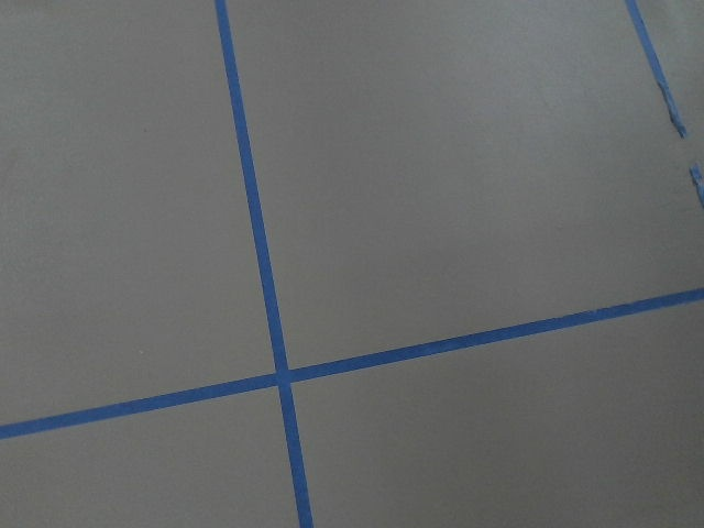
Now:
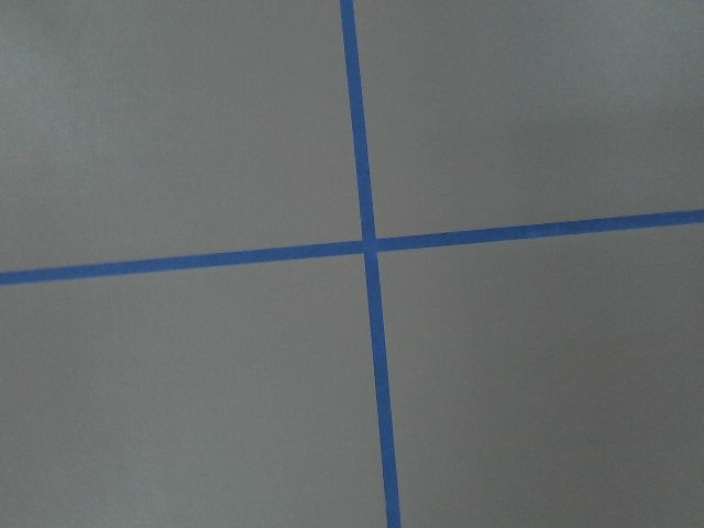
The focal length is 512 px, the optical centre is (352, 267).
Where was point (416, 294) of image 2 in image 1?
[330, 419]
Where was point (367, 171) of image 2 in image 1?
[276, 307]
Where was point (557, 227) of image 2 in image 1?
[449, 342]
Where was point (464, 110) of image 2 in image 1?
[358, 246]
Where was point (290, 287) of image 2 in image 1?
[209, 426]
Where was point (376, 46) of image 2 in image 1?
[275, 197]
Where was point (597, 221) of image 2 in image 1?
[483, 334]
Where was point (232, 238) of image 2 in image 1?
[149, 384]
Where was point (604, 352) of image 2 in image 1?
[505, 454]
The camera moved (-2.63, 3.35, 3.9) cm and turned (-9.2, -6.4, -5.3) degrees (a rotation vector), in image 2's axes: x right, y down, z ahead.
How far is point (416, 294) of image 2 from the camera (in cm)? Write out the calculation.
In image 1: (330, 419)
Lens distortion: small
Corrected for the turn = (330, 419) rotated by (9.2, 6.4, 5.3) degrees = (377, 333)
Parallax in x = 377 - 416 = -39 px
Pixels from centre = 377 - 352 = 25 px
Depth = (focal length * move right - pixels from centre * move ahead) / parallax = (512 * (-2.63) - 25 * 3.9) / (-39) = (-1346.56 - 97.5) / (-39) = -1444.06 / (-39) = 37.0 cm
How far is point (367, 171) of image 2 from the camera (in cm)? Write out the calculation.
In image 1: (276, 307)
Lens distortion: small
Corrected for the turn = (276, 307) rotated by (9.2, 6.4, 5.3) degrees = (334, 220)
Parallax in y = 220 - 171 = 49 px
Pixels from centre = 220 - 267 = -47 px
Depth = (focal length * move down - pixels from centre * move ahead) / parallax = (512 * 3.35 - (-47) * 3.9) / 49 = (1715.2 - (-183.3)) / 49 = 1898.5 / 49 = 38.7 cm
